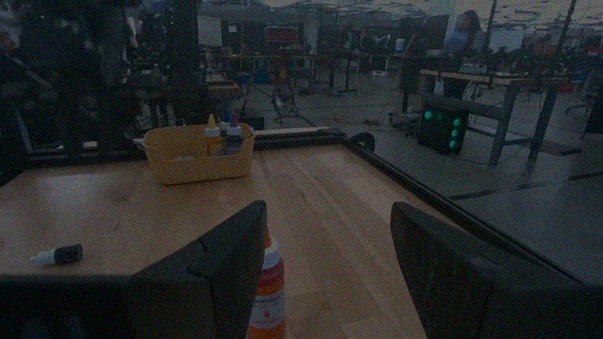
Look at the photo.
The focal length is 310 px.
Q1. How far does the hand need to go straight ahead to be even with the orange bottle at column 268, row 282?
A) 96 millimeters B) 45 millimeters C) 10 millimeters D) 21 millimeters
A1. A

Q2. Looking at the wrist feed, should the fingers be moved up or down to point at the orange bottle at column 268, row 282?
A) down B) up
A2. A

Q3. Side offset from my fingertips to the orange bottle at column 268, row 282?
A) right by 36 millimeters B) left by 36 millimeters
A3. B

